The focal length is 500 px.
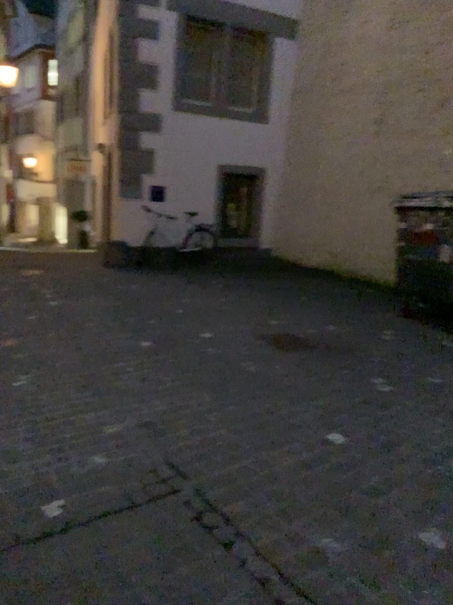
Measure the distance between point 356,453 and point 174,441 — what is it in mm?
968

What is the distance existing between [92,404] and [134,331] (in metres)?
1.64

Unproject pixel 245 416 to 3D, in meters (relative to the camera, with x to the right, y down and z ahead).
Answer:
(0.12, 0.73, 3.06)

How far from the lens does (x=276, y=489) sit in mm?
2346

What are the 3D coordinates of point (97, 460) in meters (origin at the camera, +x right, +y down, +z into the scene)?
(-0.64, 0.82, 2.52)

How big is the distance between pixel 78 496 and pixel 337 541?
1114mm

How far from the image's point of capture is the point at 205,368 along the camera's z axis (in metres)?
3.83

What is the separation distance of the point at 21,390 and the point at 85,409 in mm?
524

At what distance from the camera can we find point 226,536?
6.66 ft

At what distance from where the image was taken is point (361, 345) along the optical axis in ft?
14.4

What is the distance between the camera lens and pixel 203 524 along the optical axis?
209 centimetres

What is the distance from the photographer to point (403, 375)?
367 cm

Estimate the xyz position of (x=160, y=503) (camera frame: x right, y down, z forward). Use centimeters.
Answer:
(-29, 91, 221)

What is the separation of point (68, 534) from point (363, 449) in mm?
1529

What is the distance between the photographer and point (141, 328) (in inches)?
191

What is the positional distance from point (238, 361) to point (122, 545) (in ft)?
7.08

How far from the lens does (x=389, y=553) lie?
1.94 m

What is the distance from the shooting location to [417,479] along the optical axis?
7.91 feet
